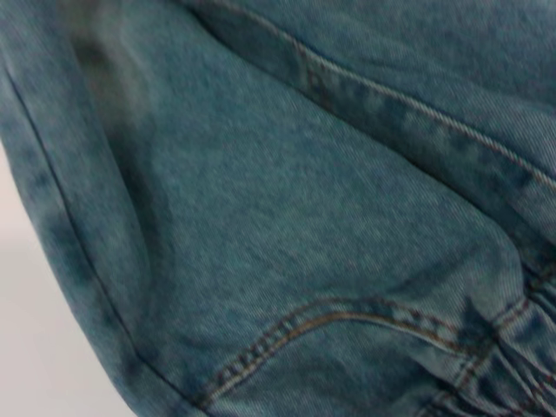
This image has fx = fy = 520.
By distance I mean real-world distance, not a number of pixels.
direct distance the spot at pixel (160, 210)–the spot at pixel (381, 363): 0.13 m
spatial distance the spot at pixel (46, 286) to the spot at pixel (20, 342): 0.03 m
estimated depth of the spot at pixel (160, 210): 0.28 m
